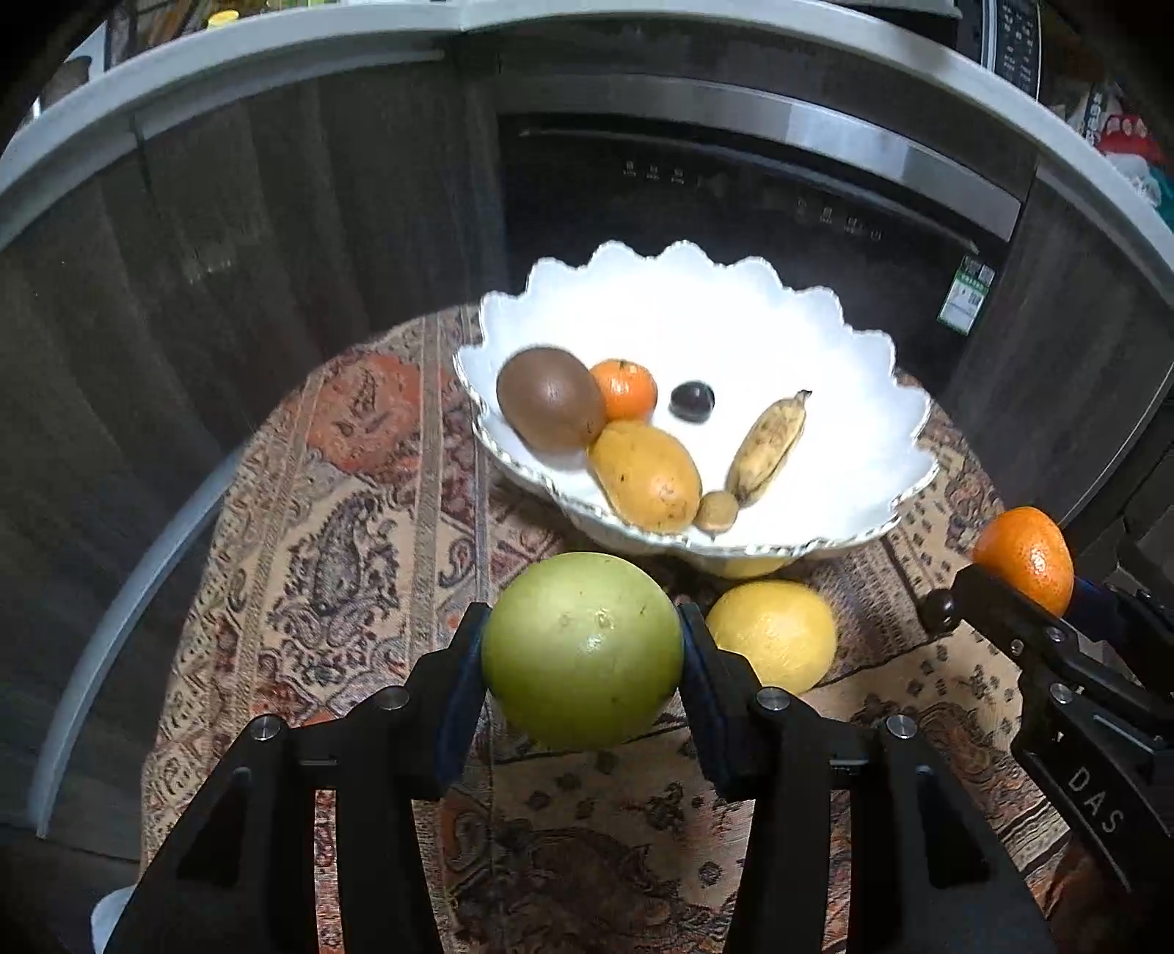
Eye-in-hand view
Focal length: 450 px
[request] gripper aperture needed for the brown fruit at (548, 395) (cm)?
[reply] Roughly 6.1 centimeters.
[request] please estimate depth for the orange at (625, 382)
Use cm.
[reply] Roughly 25.4 centimeters.
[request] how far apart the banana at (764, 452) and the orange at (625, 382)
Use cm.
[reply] Roughly 8.8 centimeters.
